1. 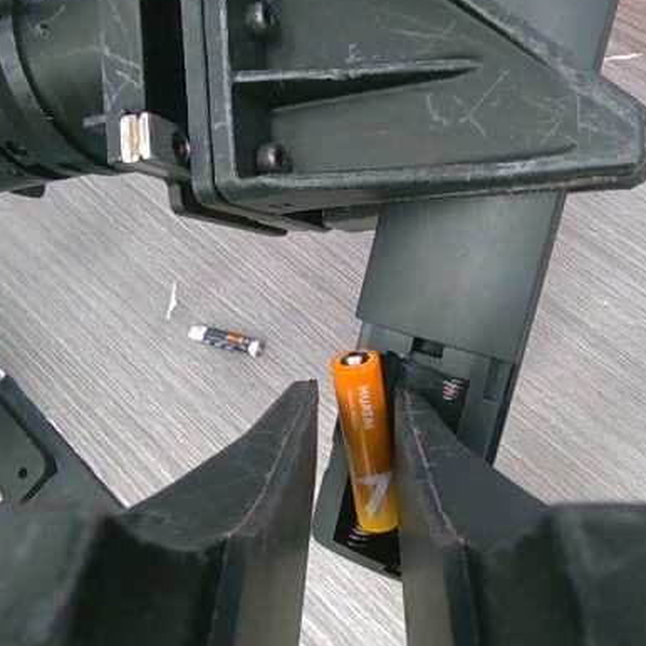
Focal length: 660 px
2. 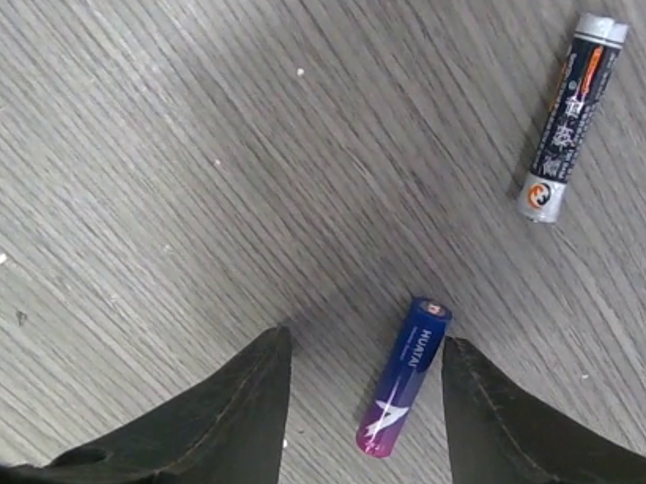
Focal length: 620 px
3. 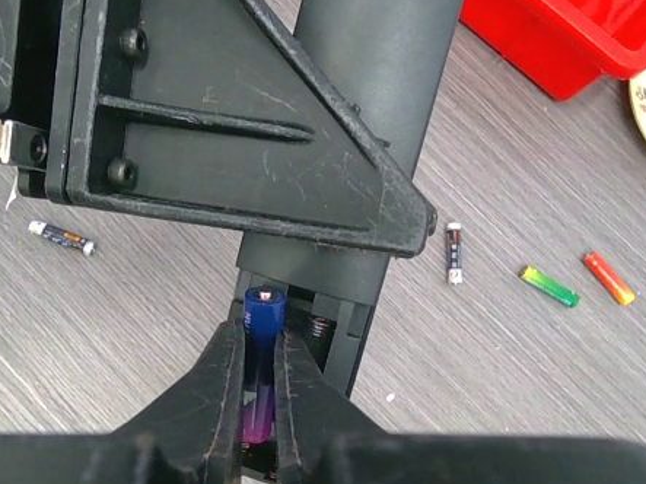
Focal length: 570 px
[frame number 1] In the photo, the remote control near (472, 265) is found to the right of the gripper.
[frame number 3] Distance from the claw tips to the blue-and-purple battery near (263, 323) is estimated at 12 millimeters.
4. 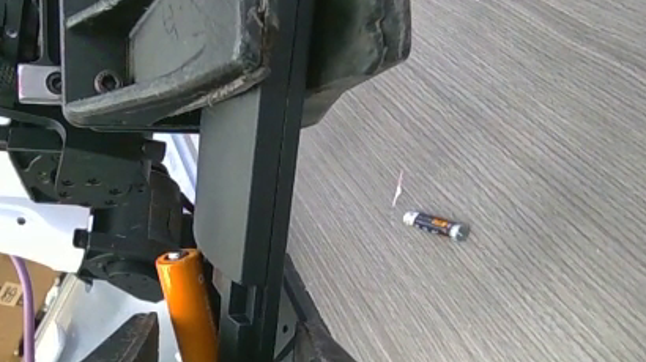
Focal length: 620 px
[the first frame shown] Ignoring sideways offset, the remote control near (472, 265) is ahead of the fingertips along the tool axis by 14 millimeters.
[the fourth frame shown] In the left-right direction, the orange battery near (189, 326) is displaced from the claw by 8 millimeters to the left.
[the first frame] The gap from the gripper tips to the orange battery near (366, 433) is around 11 millimeters.
